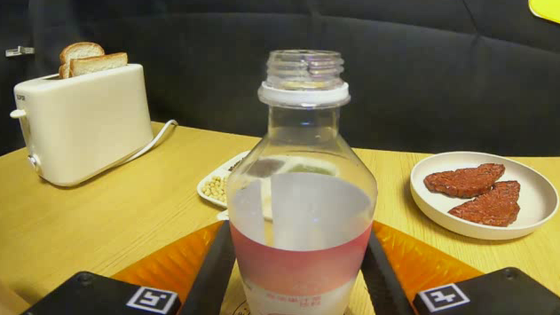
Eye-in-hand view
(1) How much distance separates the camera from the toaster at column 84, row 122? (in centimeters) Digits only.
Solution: 33.1
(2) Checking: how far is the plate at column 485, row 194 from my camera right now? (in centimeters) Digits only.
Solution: 29.1
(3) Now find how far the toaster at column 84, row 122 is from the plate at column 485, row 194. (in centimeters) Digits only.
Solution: 52.5
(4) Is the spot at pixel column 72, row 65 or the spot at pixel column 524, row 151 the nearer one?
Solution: spot at pixel column 72, row 65
